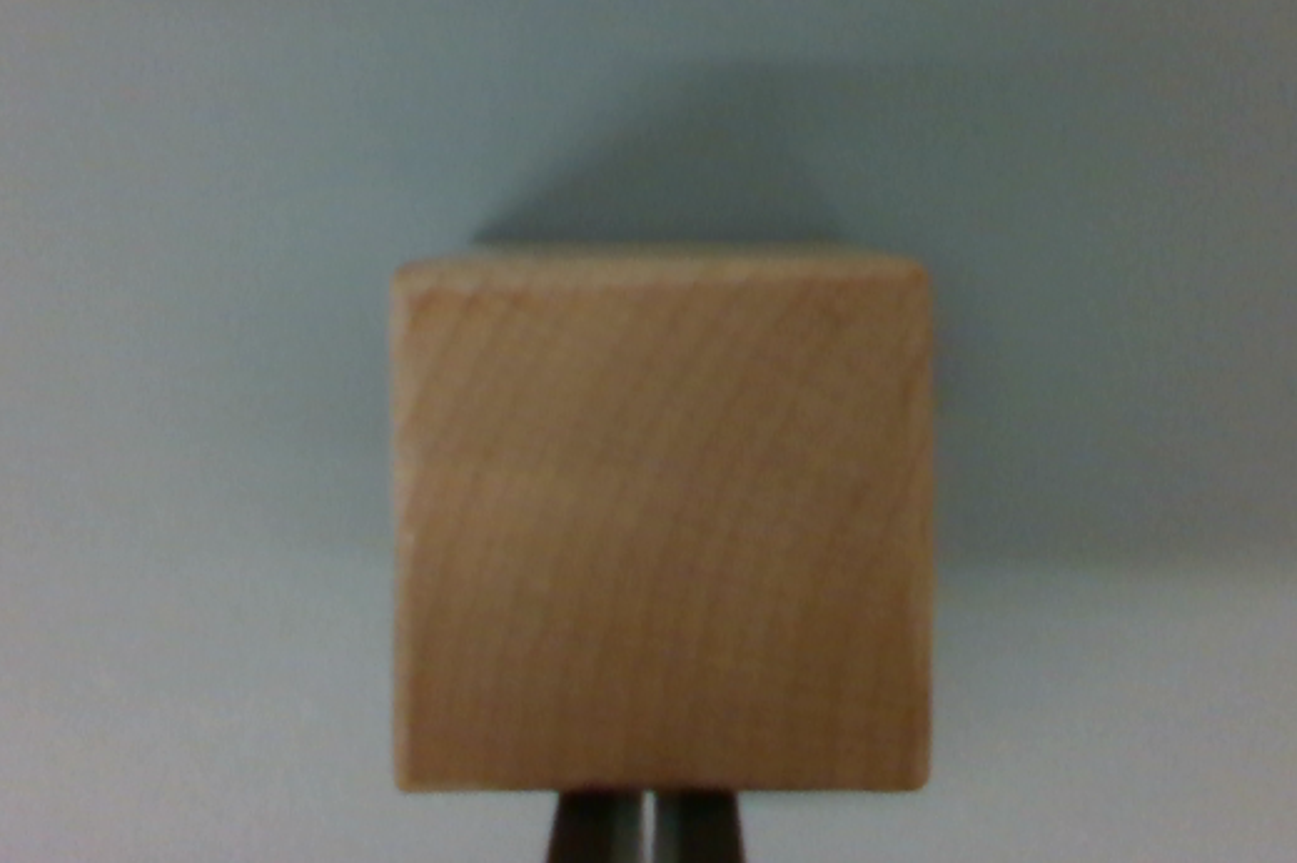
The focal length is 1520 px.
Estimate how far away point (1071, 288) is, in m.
0.165
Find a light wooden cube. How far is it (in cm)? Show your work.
Position in the image: (662, 450)
Opposite edges: (662, 250), (662, 786)
Apparent span = 786 - 250 = 536 px
True span ≈ 4.2 cm
Depth = focal length * true span / apparent span = 1520 * 4.2 / 536 = 11.9 cm
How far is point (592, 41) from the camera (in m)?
0.163
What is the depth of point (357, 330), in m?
0.164
